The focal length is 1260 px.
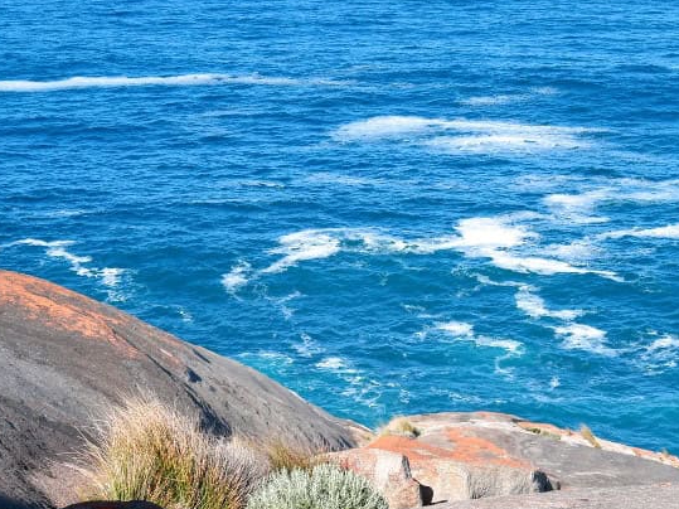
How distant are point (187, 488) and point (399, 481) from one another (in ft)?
7.43

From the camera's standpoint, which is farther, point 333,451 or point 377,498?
point 333,451

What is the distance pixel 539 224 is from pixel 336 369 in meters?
15.5

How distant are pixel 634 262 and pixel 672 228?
4416 millimetres

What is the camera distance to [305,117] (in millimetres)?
73691

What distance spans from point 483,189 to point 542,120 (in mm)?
12938

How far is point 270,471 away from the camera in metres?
14.8

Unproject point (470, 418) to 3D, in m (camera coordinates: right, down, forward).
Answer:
(2.43, 3.04, 23.09)

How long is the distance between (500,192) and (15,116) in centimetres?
3197

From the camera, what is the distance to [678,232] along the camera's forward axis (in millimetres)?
54440

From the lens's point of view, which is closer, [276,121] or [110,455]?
[110,455]

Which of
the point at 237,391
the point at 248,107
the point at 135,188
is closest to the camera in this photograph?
the point at 237,391

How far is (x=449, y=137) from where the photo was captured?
68799 millimetres

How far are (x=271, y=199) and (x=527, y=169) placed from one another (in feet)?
42.6

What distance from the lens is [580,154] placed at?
213ft

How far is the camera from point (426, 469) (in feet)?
46.7

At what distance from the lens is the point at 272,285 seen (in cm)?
5134

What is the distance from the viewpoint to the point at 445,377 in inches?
1713

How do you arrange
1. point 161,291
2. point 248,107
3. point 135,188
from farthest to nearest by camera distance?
point 248,107 > point 135,188 > point 161,291

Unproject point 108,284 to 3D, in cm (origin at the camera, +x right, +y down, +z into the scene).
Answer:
(-929, 121, 5128)

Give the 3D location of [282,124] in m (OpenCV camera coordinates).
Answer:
(-3.22, -7.46, 72.79)

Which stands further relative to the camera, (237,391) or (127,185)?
(127,185)

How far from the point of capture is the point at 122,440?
43.2 feet
